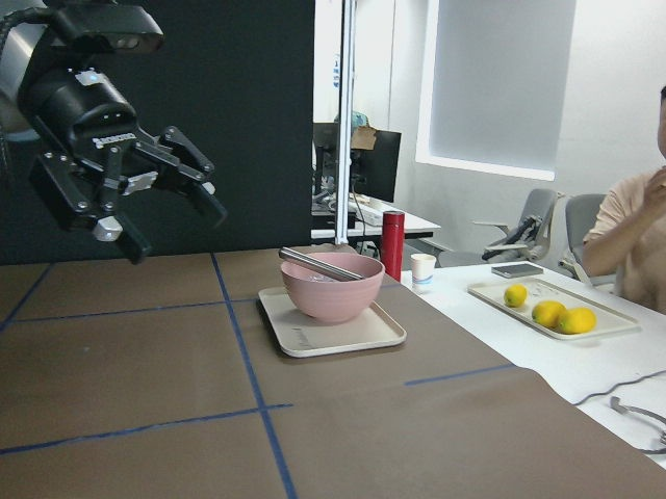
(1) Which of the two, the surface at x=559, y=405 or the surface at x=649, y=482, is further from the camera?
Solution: The surface at x=559, y=405.
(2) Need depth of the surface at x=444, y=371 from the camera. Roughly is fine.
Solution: 73 centimeters.
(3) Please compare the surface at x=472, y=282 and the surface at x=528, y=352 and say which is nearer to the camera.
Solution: The surface at x=528, y=352.
